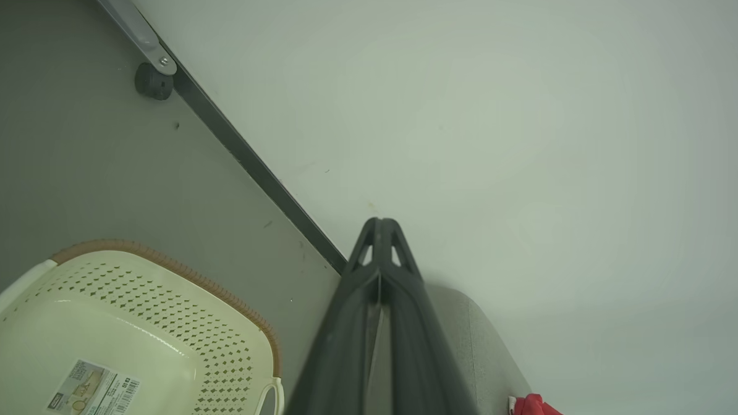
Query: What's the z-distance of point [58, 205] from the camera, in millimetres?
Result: 387 mm from the camera.
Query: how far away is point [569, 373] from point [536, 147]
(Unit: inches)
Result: It comes to 33.1 in.
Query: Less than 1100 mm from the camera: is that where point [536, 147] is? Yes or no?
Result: yes
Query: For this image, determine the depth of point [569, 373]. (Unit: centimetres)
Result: It's about 92.9 cm away.
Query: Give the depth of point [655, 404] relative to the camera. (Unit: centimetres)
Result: It's about 95.3 cm away.
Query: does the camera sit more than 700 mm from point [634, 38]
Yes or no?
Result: no
